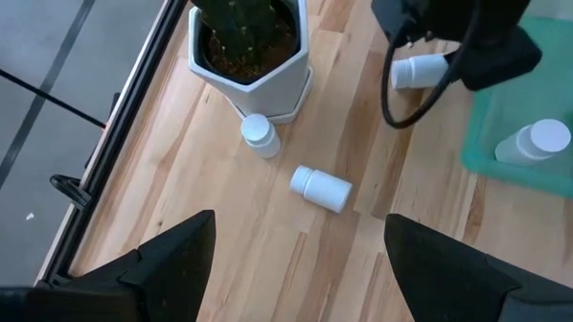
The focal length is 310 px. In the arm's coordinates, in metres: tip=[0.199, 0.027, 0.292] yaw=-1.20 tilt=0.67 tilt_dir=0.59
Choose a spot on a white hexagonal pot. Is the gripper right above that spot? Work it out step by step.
White hexagonal pot: at (273, 96)
Going straight down, the gripper lands at: (327, 259)
Offset right in the picture ≈ -0.049 m
Offset up in the picture ≈ 0.178 m
Picture right, in the arm's axes = (cos(yaw), sin(yaw)) = (cos(-1.20), sin(-1.20)) = (0.362, -0.932)
Picture up, in the arm's axes = (-sin(yaw), cos(yaw)) = (0.932, 0.362)
Move = offset right * picture right + offset up * picture up = -0.049 * (0.362, -0.932) + 0.178 * (0.932, 0.362) = (0.148, 0.110) m
Goal = tip + move = (0.199, 0.027) + (0.148, 0.110) = (0.347, 0.137) m
Length of the move = sqrt(0.148^2 + 0.110^2) = 0.184 m
Lined up (within 0.02 m)? 0.184 >= 0.02, so no
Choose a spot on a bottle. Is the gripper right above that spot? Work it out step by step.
Bottle: at (323, 188)
Going straight down, the gripper lands at: (327, 259)
Offset right in the picture ≈ 0.001 m
Offset up in the picture ≈ 0.081 m
Picture right, in the arm's axes = (cos(yaw), sin(yaw)) = (cos(-1.20), sin(-1.20)) = (0.362, -0.932)
Picture up, in the arm's axes = (-sin(yaw), cos(yaw)) = (0.932, 0.362)
Move = offset right * picture right + offset up * picture up = 0.001 * (0.362, -0.932) + 0.081 * (0.932, 0.362) = (0.076, 0.028) m
Goal = tip + move = (0.199, 0.027) + (0.076, 0.028) = (0.275, 0.055) m
Length of the move = sqrt(0.076^2 + 0.028^2) = 0.081 m
Lined up (within 0.02 m)? 0.081 >= 0.02, so no
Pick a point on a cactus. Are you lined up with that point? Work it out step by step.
Cactus: at (240, 19)
Going straight down, the gripper lands at: (327, 259)
Offset right in the picture ≈ -0.063 m
Offset up in the picture ≈ 0.203 m
Picture right, in the arm's axes = (cos(yaw), sin(yaw)) = (cos(-1.20), sin(-1.20)) = (0.362, -0.932)
Picture up, in the arm's axes = (-sin(yaw), cos(yaw)) = (0.932, 0.362)
Move = offset right * picture right + offset up * picture up = -0.063 * (0.362, -0.932) + 0.203 * (0.932, 0.362) = (0.166, 0.132) m
Goal = tip + move = (0.199, 0.027) + (0.166, 0.132) = (0.365, 0.159) m
Length of the move = sqrt(0.166^2 + 0.132^2) = 0.212 m
Lined up (within 0.02 m)? 0.212 >= 0.02, so no
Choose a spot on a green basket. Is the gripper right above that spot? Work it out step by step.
Green basket: at (536, 97)
Going straight down, the gripper lands at: (327, 259)
Offset right in the picture ≈ 0.275 m
Offset up in the picture ≈ 0.195 m
Picture right, in the arm's axes = (cos(yaw), sin(yaw)) = (cos(-1.20), sin(-1.20)) = (0.362, -0.932)
Picture up, in the arm's axes = (-sin(yaw), cos(yaw)) = (0.932, 0.362)
Move = offset right * picture right + offset up * picture up = 0.275 * (0.362, -0.932) + 0.195 * (0.932, 0.362) = (0.281, -0.186) m
Goal = tip + move = (0.199, 0.027) + (0.281, -0.186) = (0.480, -0.159) m
Length of the move = sqrt(0.281^2 + (-0.186)^2) = 0.337 m
Lined up (within 0.02 m)? 0.337 >= 0.02, so no
